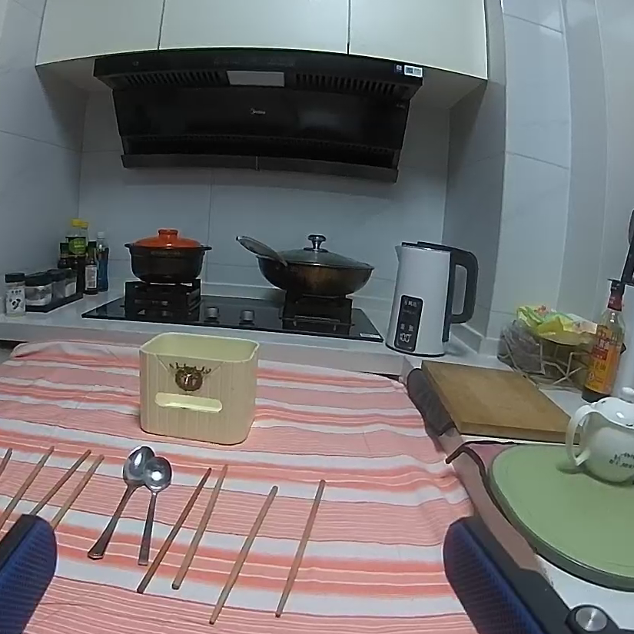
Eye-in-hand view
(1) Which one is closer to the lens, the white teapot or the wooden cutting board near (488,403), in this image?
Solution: white teapot
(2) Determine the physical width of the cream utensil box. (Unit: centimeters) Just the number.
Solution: 16.5
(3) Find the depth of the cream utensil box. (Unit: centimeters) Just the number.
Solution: 65.4
